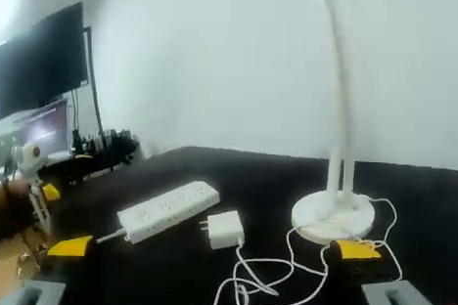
### In standard pixel coordinates, does the plug have a larger x-coordinate than the desk lamp?
(A) no (B) yes
A

### If the plug is going to bump into the desk lamp by moving sideways, it has to move which way in the picture, left or right?
(A) right (B) left
A

### After rotating the image 180 degrees, would the desk lamp be shown higher than the plug?
(A) yes (B) no
B

### If a point cloud filter discards everything beyond a cutoff distance, which of the desk lamp or the power strip could survive while the other is cut?
(A) the desk lamp (B) the power strip
A

